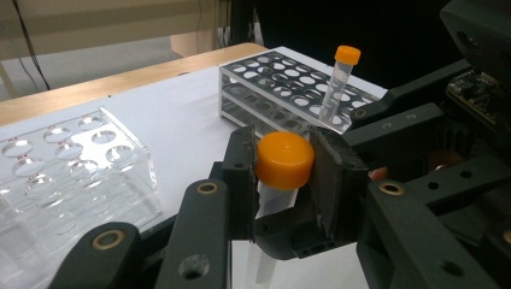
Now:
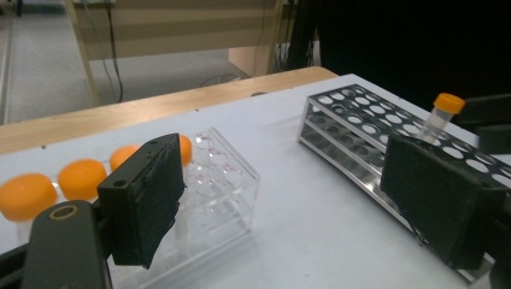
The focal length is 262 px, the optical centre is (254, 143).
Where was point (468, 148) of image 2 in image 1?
[374, 99]
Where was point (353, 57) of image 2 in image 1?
[292, 34]
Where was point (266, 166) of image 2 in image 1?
[185, 145]
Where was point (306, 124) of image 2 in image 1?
[224, 97]
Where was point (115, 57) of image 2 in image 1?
[33, 54]
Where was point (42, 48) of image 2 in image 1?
out of view
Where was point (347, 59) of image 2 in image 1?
[287, 37]
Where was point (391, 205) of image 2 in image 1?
hidden
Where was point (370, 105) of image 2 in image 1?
[285, 69]
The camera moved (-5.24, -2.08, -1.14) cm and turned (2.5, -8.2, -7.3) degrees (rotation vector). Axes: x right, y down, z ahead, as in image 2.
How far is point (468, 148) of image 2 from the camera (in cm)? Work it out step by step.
Match in image 1: (374, 99)
Lens distortion: small
With the camera's turn undone = (374, 99) rotated by (-2.5, 8.2, 7.3) degrees = (426, 127)
Parallax in x = 426 - 468 = -42 px
Pixels from centre = 426 - 254 = 172 px
Depth = (focal length * move right - pixels from centre * move ahead) / parallax = (262 * (-5.24) - 172 * (-1.14)) / (-42) = (-1372.88 - (-196.08)) / (-42) = -1176.8 / (-42) = 28.0 cm
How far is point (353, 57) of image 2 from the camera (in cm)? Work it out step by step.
Match in image 1: (292, 34)
Lens distortion: small
With the camera's turn undone = (292, 34) rotated by (-2.5, 8.2, 7.3) degrees = (344, 52)
Parallax in x = 344 - 353 = -9 px, too small to triangulate
Estimated depth ≈ 132.5 cm
